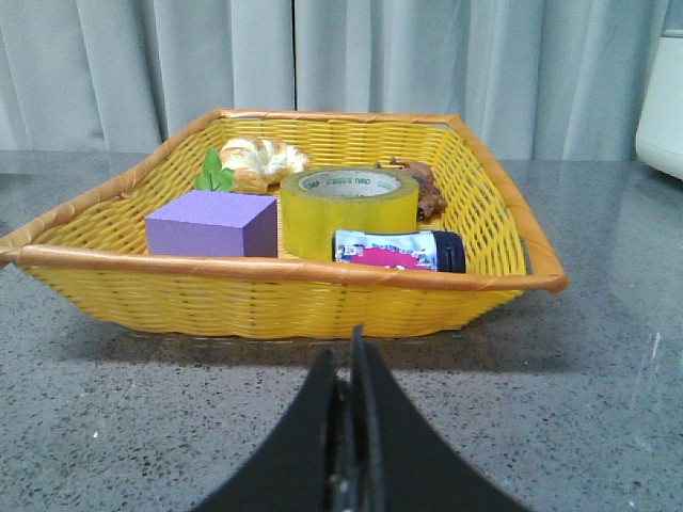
**Question:** Is the yellow tape roll @ (349, 209) out past 55 cm from the camera? Reply YES or NO.
**Answer:** NO

**Question:** Is the yellow basket @ (289, 291) out past 12 cm from the camera? Reply YES or NO.
**Answer:** YES

**Question:** Is the purple block @ (211, 224) out past 14 cm from the camera? Reply YES or NO.
**Answer:** YES

**Question:** Is the bread roll @ (261, 159) out past 80 cm from the camera? Reply YES or NO.
**Answer:** NO

